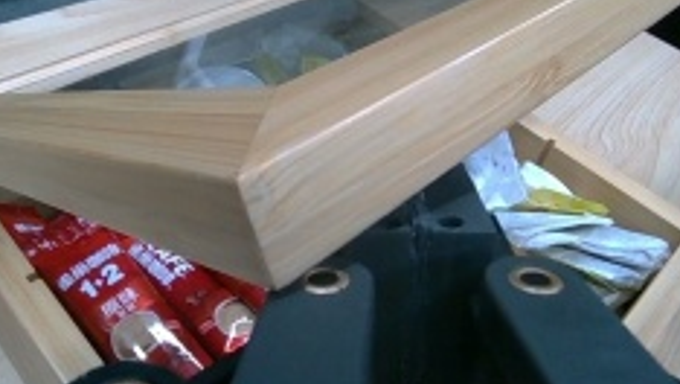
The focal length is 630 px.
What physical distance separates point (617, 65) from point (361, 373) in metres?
0.498

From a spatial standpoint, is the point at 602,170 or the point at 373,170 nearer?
the point at 373,170

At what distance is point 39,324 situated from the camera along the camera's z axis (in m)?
0.186

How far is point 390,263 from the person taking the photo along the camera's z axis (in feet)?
0.263

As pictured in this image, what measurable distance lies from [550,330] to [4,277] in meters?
0.180

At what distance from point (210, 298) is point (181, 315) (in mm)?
10

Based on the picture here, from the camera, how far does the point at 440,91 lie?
8.2cm

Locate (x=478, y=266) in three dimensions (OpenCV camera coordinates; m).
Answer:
(0.017, 0.009, 0.081)

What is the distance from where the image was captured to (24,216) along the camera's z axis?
0.720ft

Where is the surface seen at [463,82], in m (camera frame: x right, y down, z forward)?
(0.017, -0.015, 0.085)

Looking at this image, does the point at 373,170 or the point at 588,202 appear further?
the point at 588,202

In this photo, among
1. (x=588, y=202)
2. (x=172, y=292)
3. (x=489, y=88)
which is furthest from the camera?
(x=588, y=202)

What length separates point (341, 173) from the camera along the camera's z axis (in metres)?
0.073

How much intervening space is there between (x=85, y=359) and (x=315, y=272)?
5.03 inches

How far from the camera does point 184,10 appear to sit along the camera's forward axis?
0.440 meters

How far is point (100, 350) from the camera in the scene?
0.193 meters

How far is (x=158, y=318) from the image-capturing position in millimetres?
192

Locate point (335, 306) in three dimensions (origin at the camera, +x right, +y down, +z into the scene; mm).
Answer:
(-1, 12, 70)

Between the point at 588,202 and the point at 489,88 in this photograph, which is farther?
the point at 588,202

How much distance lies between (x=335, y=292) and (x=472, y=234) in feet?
0.064

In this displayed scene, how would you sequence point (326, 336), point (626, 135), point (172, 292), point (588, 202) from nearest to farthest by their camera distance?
point (326, 336), point (172, 292), point (588, 202), point (626, 135)

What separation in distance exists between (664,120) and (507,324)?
17.50 inches

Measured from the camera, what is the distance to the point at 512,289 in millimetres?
72
